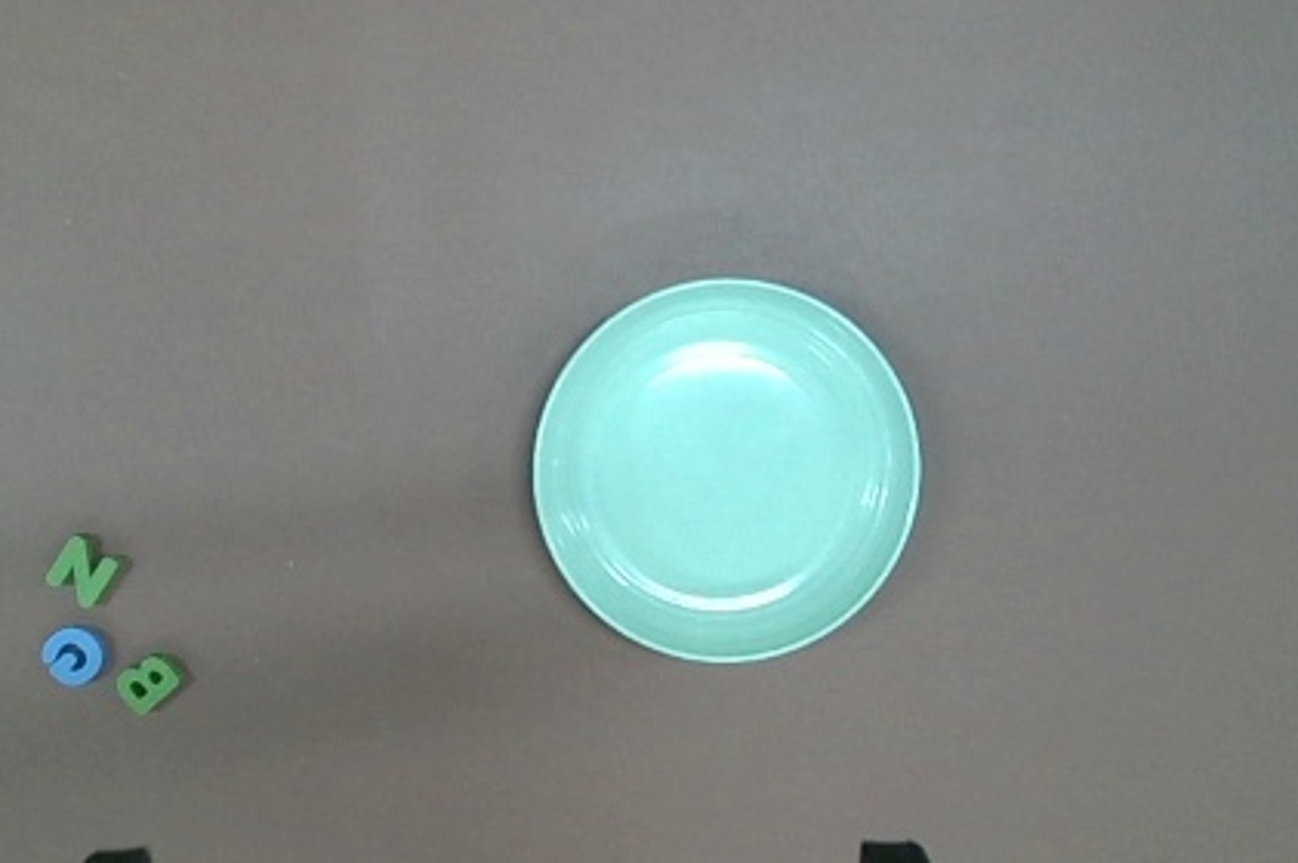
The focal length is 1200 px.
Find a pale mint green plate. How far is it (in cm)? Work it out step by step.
Location: (726, 460)
Endpoints: (534, 471), (917, 471)
Apparent size = 917 − 534 = 383 px
True size ≈ 19.7 cm
Depth = focal length × true size ÷ apparent size = 1200 × 19.7 ÷ 383 = 61.7 cm
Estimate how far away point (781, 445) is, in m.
0.628
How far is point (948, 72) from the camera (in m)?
0.617
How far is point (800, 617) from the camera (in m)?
0.625
